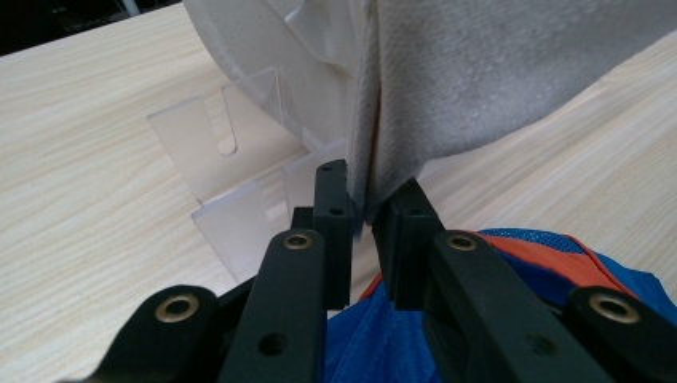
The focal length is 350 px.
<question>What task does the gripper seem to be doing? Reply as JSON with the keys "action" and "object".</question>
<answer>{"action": "gripping or picking up", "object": "light grey fabric item"}</answer>
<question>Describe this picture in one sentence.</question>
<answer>A black gripper pinches a light grey fabric item above a pale wood-grain surface, with clear plastic pieces and a blue and orange fabric item nearby.</answer>
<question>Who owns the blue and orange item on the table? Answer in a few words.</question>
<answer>Can't tell from the photo.</answer>
<question>Tell which is farther away: point x=58, y=56 or point x=267, y=236.</question>
<answer>Point x=58, y=56</answer>
<question>Checking: how far is point x=114, y=289 from my camera right now? No need to be exact.</question>
<answer>0.18 m</answer>
<question>Depth reading at the white fabric at x=479, y=72? No need to be exact.</question>
<answer>0.08 m</answer>
<question>How far is point x=438, y=187 from where the picture was taken? No need to be exact.</question>
<answer>0.21 m</answer>
